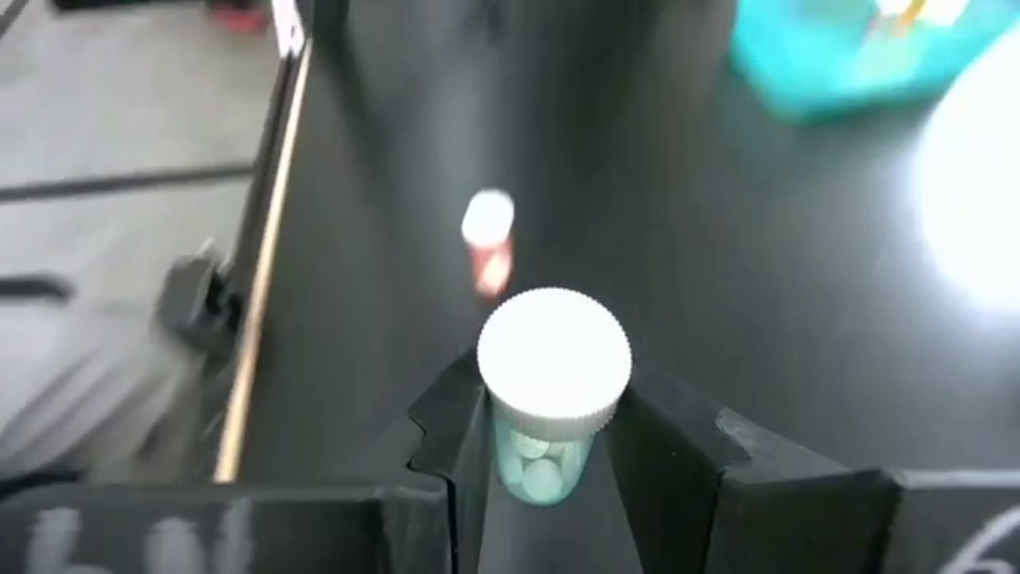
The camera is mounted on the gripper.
**Would the white cap at [553, 348] go between two walls 0.4 inches apart? Reply YES or NO.**
NO.

**Which of these is closer to the viewer: the teal bin or the white cap at [553, 348]?**
The white cap.

**Say how far the white cap at [553, 348] is from the teal bin at [823, 53].**
Roughly 15.6 inches.

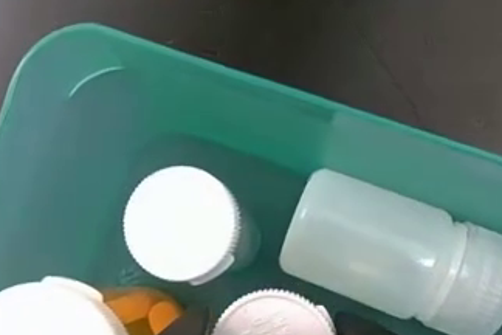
**Would the larger white cap at [182, 211] go between two walls 0.6 inches apart? Reply YES or NO.**
NO.

